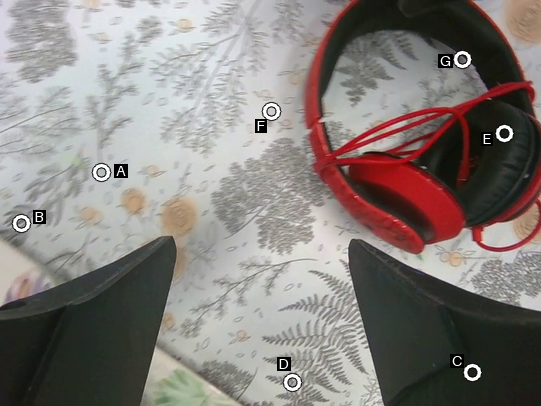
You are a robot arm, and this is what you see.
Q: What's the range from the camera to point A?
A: 267 millimetres
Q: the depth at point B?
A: 268 millimetres
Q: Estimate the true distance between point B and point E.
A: 359 millimetres
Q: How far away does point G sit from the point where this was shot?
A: 271 millimetres
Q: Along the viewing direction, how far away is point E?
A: 204 millimetres
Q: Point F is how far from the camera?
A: 268 millimetres
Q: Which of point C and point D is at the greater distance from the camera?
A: Point D
